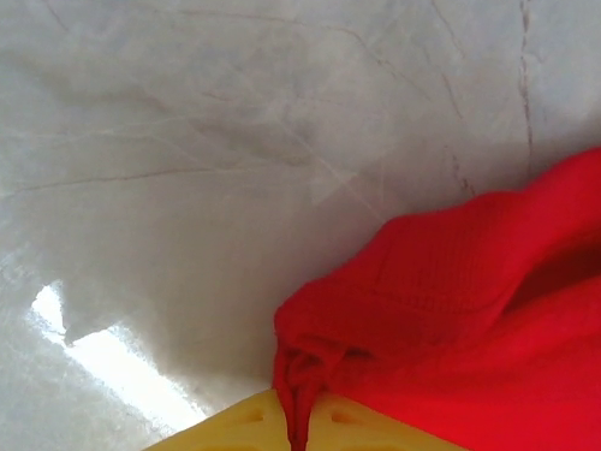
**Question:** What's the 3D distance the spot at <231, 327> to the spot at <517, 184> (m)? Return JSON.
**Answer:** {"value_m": 0.062}

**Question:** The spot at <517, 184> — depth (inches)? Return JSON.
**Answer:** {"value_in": 3.6}

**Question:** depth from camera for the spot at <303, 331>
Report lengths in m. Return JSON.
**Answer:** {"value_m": 0.087}

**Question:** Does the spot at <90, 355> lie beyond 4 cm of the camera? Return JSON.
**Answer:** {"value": true}

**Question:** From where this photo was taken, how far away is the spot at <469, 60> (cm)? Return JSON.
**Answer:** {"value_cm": 8.0}

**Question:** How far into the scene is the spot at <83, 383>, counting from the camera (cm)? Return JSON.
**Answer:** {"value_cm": 8.7}

